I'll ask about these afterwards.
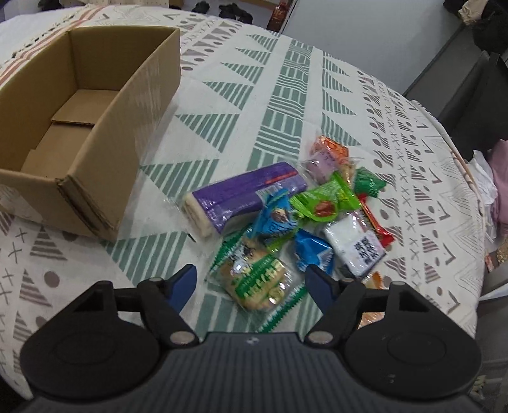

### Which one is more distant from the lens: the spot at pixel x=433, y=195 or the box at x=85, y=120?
the spot at pixel x=433, y=195

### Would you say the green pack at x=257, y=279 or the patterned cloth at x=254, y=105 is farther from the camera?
the patterned cloth

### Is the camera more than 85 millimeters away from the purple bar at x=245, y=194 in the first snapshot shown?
yes

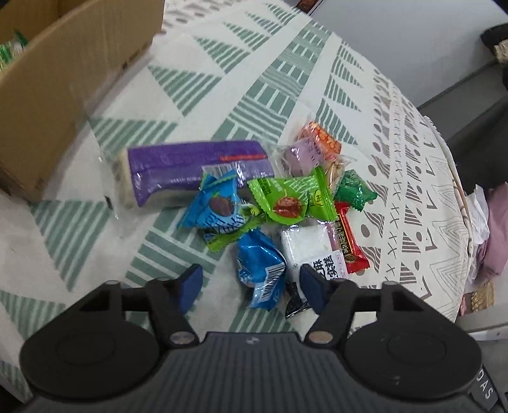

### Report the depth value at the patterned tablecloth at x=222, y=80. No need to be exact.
~215 millimeters

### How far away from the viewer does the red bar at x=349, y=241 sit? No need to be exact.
~194 millimeters

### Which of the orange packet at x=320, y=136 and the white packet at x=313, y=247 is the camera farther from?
the orange packet

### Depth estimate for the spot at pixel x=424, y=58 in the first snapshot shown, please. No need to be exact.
~947 millimeters

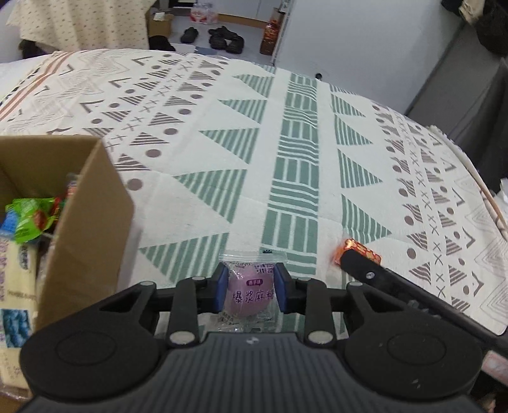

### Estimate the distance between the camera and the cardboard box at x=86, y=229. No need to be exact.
~102 millimeters

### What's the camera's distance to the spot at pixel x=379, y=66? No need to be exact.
~1029 millimeters

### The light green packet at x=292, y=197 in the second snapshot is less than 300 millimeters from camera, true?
yes

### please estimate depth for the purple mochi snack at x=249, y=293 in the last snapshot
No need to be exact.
~133 millimeters

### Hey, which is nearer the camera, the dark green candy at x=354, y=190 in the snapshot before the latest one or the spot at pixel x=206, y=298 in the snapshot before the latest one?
the spot at pixel x=206, y=298 in the snapshot before the latest one

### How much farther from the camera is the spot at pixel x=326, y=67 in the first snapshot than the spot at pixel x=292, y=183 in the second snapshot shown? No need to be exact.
260 millimeters

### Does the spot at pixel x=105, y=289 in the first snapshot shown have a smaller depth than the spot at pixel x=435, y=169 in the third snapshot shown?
yes

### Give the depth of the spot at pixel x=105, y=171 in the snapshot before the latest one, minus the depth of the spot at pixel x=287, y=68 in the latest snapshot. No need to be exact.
-1067 millimeters

